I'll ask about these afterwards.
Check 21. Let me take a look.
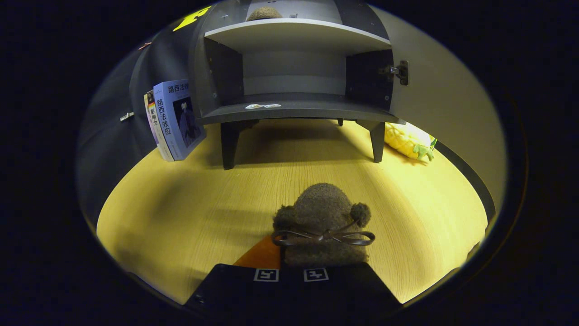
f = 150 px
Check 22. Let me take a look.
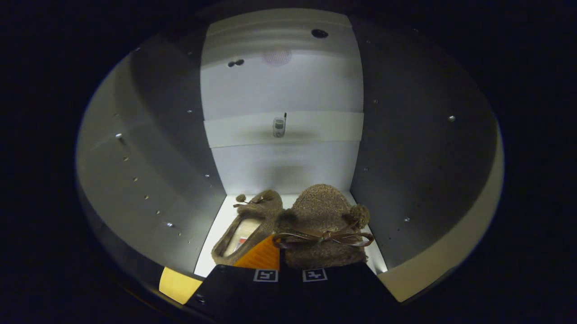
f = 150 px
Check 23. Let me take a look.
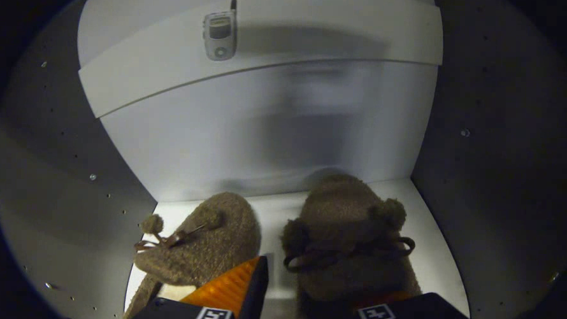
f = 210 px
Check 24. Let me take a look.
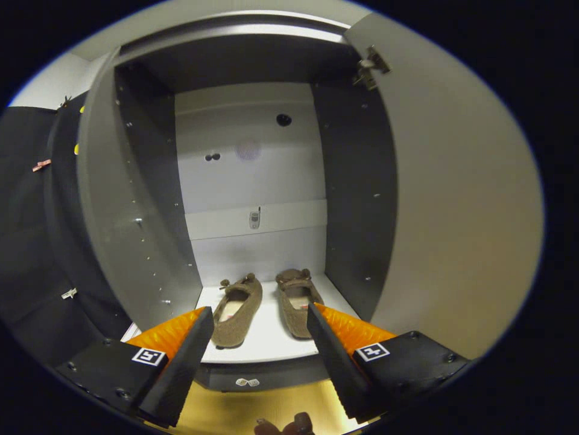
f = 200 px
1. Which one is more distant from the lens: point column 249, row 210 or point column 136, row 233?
Point column 249, row 210.
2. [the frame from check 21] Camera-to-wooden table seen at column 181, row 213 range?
7.3 inches.
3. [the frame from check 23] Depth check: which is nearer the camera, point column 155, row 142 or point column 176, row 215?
Point column 155, row 142.
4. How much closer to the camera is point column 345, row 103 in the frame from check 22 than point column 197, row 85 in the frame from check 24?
3.1 inches.
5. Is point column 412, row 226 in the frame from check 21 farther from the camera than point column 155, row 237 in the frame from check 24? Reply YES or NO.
NO.
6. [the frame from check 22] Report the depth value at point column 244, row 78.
9.0 inches.
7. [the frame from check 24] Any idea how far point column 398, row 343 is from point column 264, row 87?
22.2 inches.
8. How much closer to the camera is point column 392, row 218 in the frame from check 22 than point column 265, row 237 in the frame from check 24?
11.5 inches.
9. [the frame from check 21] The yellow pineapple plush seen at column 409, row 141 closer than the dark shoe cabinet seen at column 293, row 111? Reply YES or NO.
NO.
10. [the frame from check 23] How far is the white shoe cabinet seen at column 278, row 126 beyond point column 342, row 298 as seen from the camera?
4.3 inches.
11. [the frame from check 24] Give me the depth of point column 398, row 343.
2.7 inches.
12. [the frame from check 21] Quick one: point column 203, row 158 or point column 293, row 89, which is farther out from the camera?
Point column 293, row 89.
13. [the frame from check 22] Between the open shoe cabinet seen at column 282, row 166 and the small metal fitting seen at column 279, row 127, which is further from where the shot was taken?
The open shoe cabinet.
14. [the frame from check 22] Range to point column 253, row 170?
13.6 inches.
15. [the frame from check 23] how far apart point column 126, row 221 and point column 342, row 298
9.9 inches.
